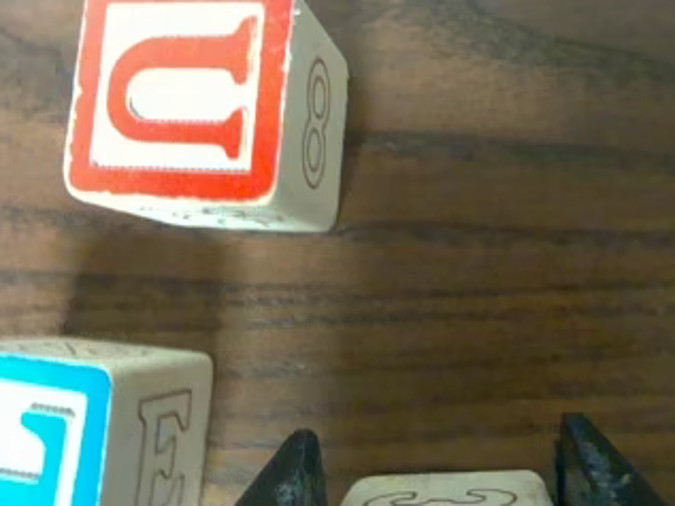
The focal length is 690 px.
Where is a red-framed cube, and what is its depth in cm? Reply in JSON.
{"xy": [205, 141], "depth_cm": 8.8}
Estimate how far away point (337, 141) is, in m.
0.113
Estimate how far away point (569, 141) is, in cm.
11.2
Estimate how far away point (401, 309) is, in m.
0.112
